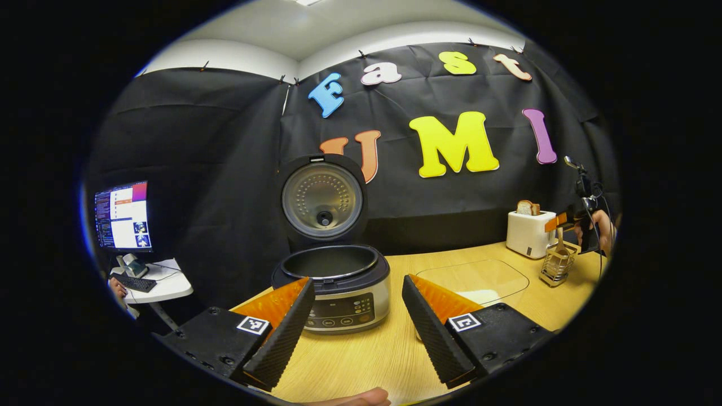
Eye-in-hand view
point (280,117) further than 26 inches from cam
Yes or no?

Yes.

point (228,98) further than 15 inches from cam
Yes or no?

Yes.

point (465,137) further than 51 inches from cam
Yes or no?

No.

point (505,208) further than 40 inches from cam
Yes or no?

No.

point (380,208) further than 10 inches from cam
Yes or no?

Yes.

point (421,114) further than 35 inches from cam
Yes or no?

No.

